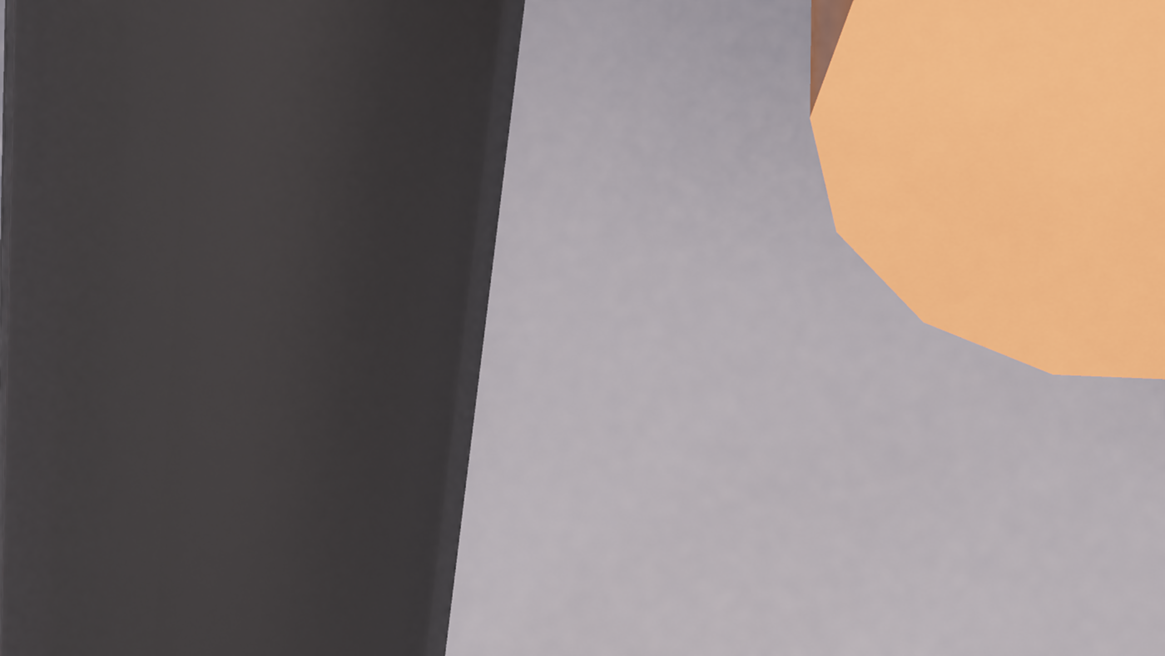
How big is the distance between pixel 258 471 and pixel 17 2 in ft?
0.293

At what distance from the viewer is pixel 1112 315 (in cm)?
72.2

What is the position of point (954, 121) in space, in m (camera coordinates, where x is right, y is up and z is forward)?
(0.057, 0.032, 0.696)

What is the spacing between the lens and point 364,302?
2.363ft

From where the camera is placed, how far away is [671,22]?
138.1 centimetres

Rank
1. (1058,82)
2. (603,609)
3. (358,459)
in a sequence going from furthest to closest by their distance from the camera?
(603,609)
(358,459)
(1058,82)

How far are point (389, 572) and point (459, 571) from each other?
0.439 m

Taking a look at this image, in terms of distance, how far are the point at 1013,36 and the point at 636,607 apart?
1.758ft

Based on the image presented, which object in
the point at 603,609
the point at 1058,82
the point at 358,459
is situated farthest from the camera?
the point at 603,609

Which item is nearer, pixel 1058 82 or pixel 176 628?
pixel 1058 82

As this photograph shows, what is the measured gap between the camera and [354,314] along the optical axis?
0.721m

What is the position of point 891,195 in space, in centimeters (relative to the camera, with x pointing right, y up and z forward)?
(4.8, 2.1, 70.6)

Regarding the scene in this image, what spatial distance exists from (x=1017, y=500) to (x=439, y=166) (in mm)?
548

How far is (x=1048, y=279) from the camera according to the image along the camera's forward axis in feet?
2.353

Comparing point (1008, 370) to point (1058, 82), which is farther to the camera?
point (1008, 370)

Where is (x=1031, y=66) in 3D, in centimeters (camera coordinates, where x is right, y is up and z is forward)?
(6.8, 4.0, 68.7)

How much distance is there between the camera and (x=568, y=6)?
1385 mm

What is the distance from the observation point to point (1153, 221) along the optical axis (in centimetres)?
70.8

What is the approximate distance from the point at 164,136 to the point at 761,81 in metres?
0.681

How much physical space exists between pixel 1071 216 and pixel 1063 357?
3.0cm

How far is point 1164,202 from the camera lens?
705 mm

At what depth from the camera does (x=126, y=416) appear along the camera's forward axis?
0.736 m

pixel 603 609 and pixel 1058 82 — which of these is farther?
pixel 603 609
